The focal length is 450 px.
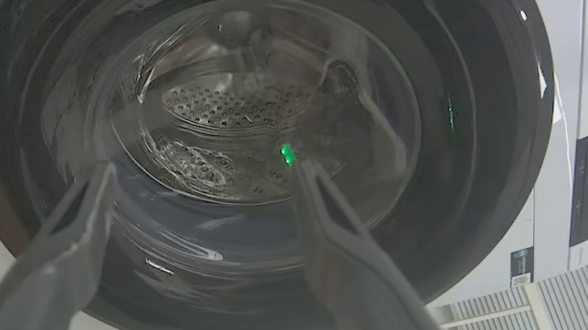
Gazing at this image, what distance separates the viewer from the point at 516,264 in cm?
60.6

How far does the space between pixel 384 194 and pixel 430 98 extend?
0.112 m

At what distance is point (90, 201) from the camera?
87 millimetres

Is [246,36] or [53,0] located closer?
[53,0]

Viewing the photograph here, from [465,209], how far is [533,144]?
0.079m

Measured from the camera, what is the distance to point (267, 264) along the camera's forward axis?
0.503 m

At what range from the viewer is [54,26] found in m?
0.298

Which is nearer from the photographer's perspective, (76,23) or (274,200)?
(76,23)

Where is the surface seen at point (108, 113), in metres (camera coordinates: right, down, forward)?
(-0.170, -0.048, 0.390)

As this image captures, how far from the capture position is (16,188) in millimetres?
373

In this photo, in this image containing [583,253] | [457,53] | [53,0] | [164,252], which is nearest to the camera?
[53,0]

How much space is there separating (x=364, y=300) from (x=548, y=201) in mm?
524

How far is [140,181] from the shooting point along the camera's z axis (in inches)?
18.03

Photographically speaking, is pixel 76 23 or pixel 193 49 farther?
pixel 193 49

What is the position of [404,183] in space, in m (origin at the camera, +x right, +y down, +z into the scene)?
(0.101, 0.017, 0.444)

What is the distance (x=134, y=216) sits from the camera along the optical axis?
453 millimetres

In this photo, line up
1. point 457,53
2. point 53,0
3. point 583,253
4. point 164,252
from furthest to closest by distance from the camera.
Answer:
point 583,253 → point 164,252 → point 457,53 → point 53,0

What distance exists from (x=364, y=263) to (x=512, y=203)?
1.310 ft

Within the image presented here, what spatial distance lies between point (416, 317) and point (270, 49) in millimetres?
347

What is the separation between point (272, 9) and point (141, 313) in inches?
13.75

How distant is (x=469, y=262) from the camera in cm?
46.9

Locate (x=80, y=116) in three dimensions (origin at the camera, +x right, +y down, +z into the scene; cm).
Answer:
(-18.6, -4.3, 36.6)

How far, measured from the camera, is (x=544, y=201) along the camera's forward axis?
52.9 cm
